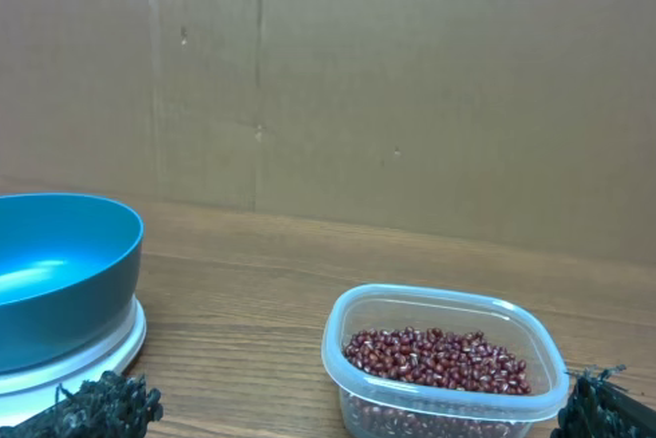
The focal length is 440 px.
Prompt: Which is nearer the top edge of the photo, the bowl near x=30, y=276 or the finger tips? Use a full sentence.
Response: The bowl near x=30, y=276 is closer to the top edge than the finger tips.

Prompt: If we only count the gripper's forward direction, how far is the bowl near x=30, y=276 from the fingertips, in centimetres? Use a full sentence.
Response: Only counting the approach direction, the bowl near x=30, y=276 is forward of the fingertip plane by 23.8 centimetres.

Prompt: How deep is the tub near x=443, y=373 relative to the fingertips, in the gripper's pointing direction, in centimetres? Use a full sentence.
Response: Depth-wise, along the approach, the tub near x=443, y=373 lies in front of the fingers by 16.0 centimetres.

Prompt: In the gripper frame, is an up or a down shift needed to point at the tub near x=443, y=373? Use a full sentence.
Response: In the gripper frame, pointing straight at the tub near x=443, y=373 requires the gripper to move down.

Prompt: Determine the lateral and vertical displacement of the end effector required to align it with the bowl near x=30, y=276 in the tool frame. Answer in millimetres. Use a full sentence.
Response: In the gripper's own frame, pointing the fingers straight at the bowl near x=30, y=276 calls for a shift of 274 millimetres to the left and 105 millimetres down.

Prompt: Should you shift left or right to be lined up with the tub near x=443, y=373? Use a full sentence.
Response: The tub near x=443, y=373 is positioned to the gripper's right.

